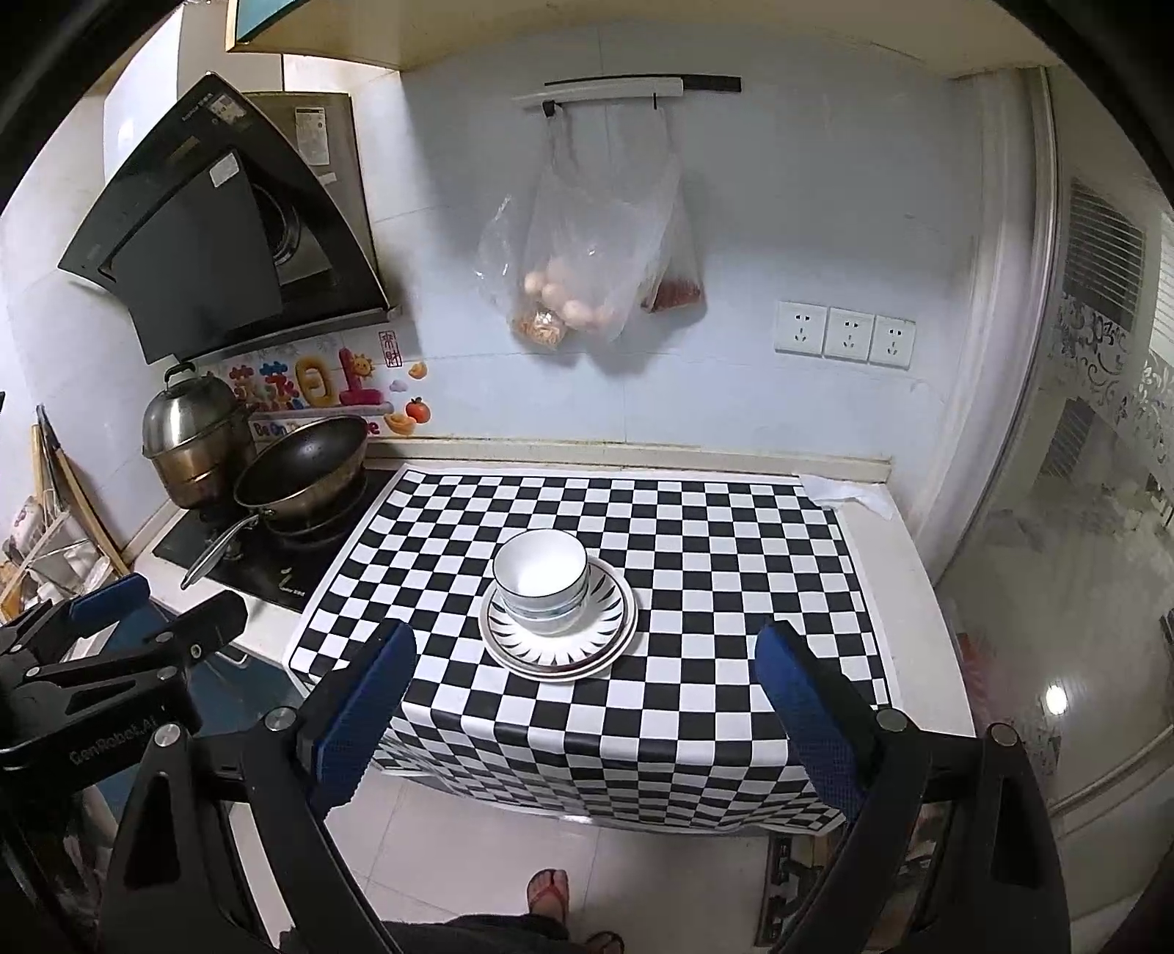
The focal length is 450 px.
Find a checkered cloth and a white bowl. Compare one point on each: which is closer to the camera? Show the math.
Checkered cloth: at (679, 740), depth ≈ 43.4 cm
White bowl: at (540, 568), depth ≈ 50.7 cm
Depths: 43.4 < 50.7
Closer: checkered cloth
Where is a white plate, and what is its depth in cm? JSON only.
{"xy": [596, 641], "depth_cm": 52.2}
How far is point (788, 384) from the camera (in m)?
0.693
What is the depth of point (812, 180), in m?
0.470
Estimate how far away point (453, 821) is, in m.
0.942
